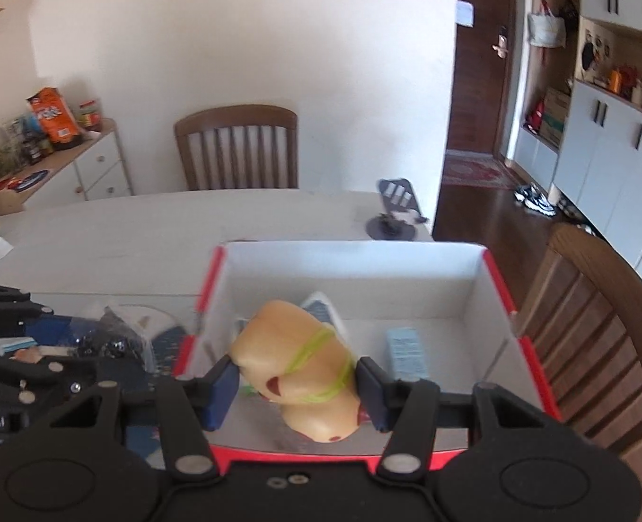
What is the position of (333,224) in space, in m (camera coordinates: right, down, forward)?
(0.019, -0.058, 0.557)

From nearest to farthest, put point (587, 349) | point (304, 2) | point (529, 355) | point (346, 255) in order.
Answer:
point (529, 355), point (346, 255), point (587, 349), point (304, 2)

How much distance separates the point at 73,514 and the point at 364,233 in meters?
0.519

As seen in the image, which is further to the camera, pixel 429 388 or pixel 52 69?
pixel 52 69

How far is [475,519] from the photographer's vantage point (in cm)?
4.0

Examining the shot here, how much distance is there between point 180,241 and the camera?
522 millimetres

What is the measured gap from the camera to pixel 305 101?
1.103m

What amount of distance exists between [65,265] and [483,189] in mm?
2376

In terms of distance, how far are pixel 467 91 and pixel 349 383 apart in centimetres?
282.9

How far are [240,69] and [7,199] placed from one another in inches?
31.75

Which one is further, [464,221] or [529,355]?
[464,221]

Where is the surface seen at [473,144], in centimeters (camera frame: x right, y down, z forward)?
(124.6, -96.4, 261.2)

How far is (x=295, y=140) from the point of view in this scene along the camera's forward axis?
111.5 centimetres

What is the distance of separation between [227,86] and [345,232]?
82.1cm

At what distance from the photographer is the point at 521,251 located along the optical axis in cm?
168.7

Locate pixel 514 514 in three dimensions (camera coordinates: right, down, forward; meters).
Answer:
(0.032, 0.039, 0.039)

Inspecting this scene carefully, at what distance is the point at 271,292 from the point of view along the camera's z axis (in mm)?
369

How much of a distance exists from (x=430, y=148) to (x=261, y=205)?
2.744ft

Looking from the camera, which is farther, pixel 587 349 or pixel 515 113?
pixel 515 113

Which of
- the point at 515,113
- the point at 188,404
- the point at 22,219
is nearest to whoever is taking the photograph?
the point at 188,404

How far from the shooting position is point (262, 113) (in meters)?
1.087

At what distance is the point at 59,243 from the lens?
0.532 meters

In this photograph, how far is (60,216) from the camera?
0.612 meters
